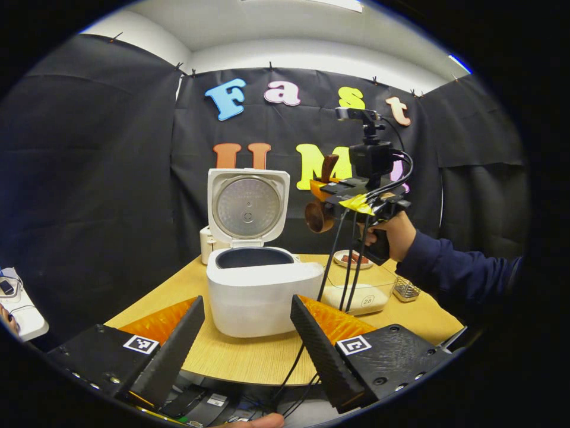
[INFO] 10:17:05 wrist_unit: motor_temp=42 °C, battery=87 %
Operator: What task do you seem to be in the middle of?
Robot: It looks like hand-held grippers are being used to put food into or take it out of an open appliance on the table.
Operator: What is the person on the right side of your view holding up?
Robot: A hand-held gripper with cables
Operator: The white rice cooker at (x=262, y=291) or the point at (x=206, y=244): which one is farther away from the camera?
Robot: the point at (x=206, y=244)
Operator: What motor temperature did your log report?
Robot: 42 °C
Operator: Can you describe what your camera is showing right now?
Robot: A fisheye view shows a white rice cooker with its lid open on a wooden table, gripper jaws in the foreground, a person's arm holding another gripper on the right, and colourful letters on a black curtain behind.
